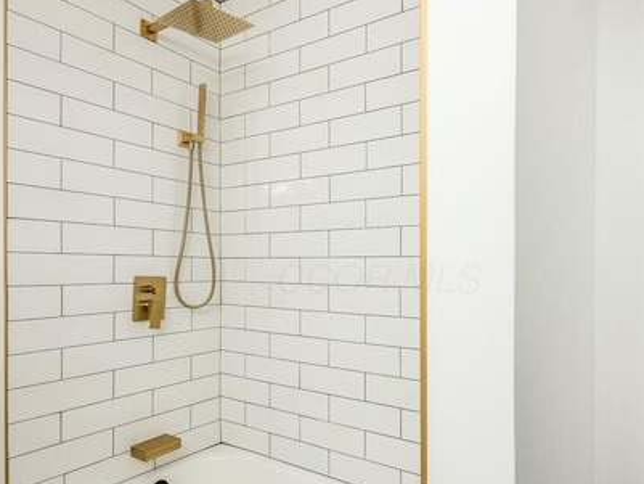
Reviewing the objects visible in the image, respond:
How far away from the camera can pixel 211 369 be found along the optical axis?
6.81 ft

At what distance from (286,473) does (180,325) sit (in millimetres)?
741

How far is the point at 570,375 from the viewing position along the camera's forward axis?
106 centimetres

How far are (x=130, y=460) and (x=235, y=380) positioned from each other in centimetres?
48

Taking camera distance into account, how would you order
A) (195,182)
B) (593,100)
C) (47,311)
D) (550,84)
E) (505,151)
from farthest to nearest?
(195,182), (47,311), (593,100), (550,84), (505,151)

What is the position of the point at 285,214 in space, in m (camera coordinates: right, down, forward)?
(-0.14, -0.10, 1.90)

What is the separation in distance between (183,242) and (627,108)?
1.60m

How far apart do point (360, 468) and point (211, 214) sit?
4.04ft

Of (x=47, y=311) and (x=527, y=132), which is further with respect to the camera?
(x=47, y=311)

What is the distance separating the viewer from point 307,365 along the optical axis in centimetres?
180

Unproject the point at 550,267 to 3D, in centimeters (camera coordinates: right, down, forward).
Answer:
(48, 5, 92)

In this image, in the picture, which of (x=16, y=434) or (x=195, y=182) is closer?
(x=16, y=434)

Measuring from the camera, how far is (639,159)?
1.25 m

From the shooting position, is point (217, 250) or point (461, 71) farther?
point (217, 250)

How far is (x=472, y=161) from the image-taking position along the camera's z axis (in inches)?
31.4

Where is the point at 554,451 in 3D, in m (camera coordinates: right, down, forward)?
(0.50, 0.45, 0.91)

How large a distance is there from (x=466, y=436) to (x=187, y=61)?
1859 mm

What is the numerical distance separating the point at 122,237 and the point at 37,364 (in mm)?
501

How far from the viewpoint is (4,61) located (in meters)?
1.57

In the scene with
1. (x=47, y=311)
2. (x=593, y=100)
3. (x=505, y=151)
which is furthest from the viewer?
(x=47, y=311)

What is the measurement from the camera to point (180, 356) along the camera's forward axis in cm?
196

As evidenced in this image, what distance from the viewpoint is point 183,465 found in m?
1.90

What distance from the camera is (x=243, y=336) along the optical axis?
6.67ft
